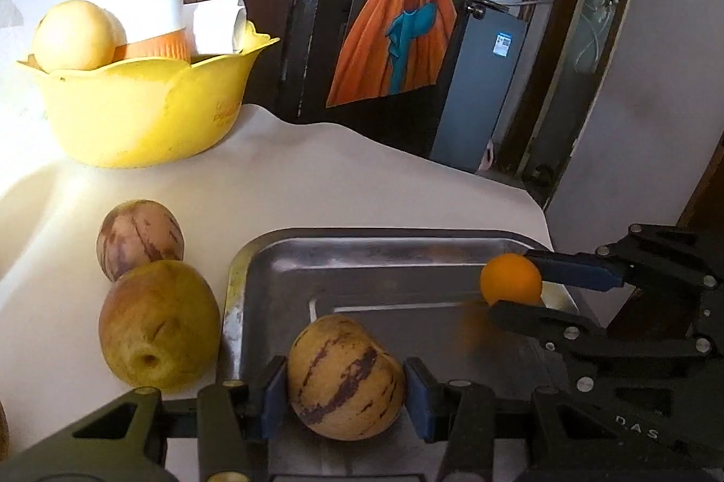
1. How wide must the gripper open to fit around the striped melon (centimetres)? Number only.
4.4
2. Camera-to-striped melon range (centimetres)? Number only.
12.4
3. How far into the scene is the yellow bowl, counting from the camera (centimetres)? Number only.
22.2
